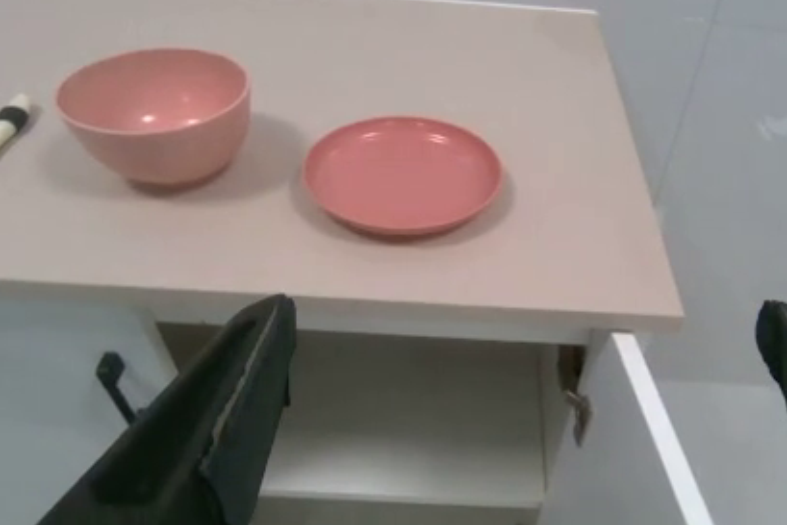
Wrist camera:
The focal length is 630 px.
Query: narrower than 2 in, the bowl? Reply YES or NO.
Result: NO
Query: Camera-to-bowl range (inches)?
Result: 21.6 in
